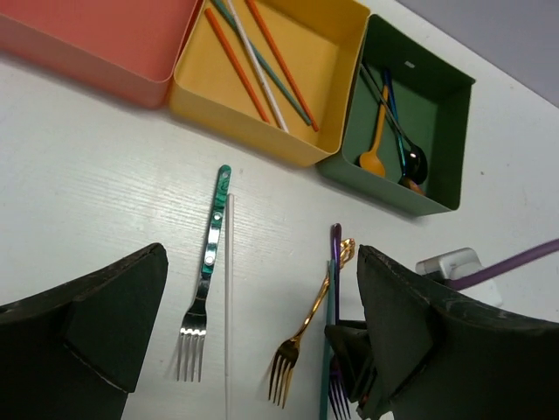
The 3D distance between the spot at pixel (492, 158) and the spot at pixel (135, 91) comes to 550 millimetres.
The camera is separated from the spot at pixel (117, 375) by 103 millimetres.
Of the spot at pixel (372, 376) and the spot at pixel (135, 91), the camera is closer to the spot at pixel (372, 376).
